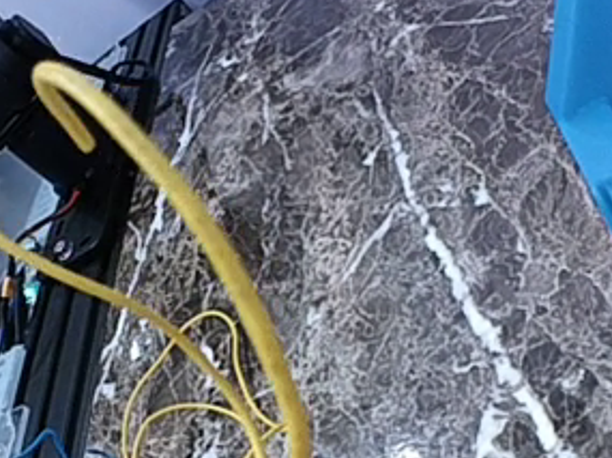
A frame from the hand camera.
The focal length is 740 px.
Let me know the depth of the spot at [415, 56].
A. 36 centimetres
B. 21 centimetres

A. 36 centimetres

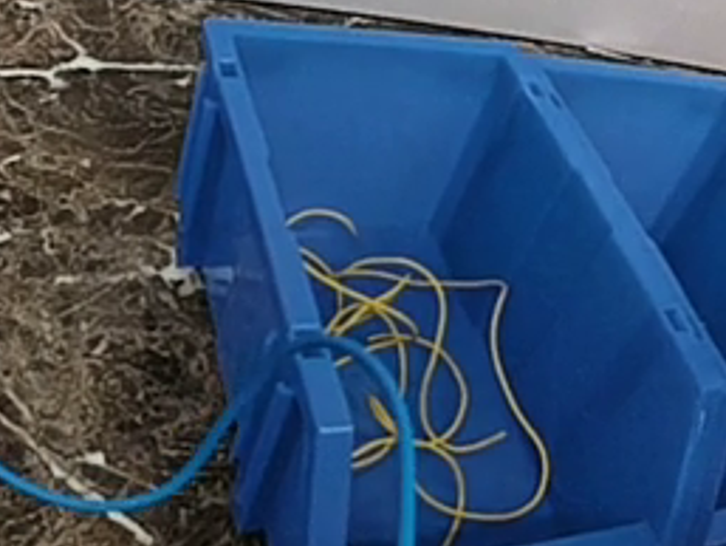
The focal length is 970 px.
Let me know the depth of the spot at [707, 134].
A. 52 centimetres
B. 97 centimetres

A. 52 centimetres

